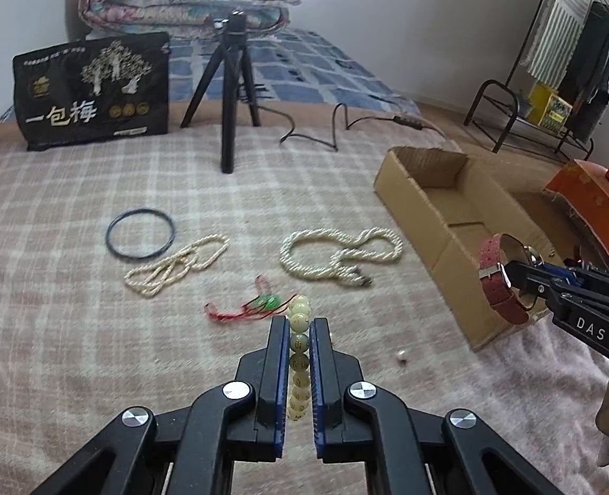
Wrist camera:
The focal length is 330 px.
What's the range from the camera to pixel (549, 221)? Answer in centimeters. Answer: 124.7 cm.
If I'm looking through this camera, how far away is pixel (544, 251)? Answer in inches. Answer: 13.3 in.
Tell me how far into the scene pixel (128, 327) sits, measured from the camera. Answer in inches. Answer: 8.8 in.
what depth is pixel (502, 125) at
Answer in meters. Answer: 2.036 m.
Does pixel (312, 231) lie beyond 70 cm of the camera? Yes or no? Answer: No.
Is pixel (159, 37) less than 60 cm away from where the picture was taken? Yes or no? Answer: Yes.
